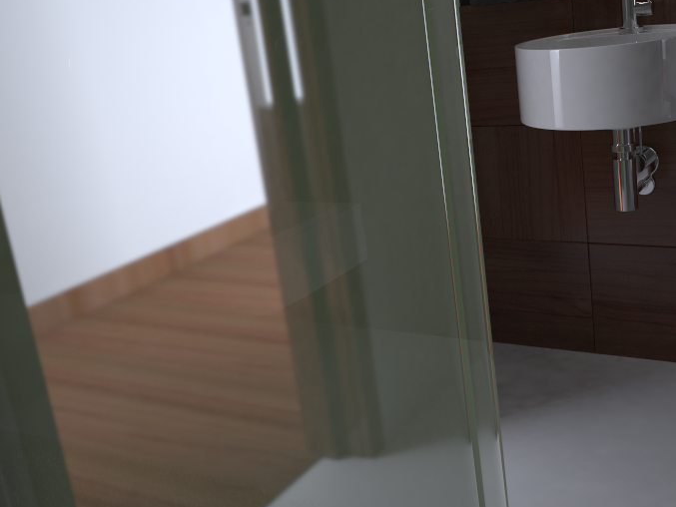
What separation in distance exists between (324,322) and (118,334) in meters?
0.17

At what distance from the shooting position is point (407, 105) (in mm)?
642

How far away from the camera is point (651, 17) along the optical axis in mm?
2017

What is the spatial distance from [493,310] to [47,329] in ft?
7.22

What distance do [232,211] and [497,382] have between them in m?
1.91

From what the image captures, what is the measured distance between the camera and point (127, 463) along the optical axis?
1.44 ft

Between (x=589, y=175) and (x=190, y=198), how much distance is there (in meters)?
1.91

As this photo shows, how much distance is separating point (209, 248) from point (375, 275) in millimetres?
170

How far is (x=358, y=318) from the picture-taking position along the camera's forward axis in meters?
0.60

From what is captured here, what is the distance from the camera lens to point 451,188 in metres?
0.71

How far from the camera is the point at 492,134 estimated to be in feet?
7.68

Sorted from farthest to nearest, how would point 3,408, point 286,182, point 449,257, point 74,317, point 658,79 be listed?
point 658,79
point 449,257
point 286,182
point 74,317
point 3,408

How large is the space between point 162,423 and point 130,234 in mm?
99

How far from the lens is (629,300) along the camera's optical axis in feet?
7.46

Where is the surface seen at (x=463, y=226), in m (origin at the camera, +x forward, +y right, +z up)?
(0.73, 0.10, 0.02)

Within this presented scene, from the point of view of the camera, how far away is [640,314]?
227 centimetres

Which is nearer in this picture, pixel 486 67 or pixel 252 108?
pixel 252 108

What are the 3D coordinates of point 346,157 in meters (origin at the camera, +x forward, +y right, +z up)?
(0.58, 0.01, 0.06)

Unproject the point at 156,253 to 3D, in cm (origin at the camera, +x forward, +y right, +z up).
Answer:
(45, -9, 0)

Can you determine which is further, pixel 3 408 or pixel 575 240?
pixel 575 240

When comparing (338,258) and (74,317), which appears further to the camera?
(338,258)

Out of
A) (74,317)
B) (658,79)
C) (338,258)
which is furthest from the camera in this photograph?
(658,79)

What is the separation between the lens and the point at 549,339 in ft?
8.02
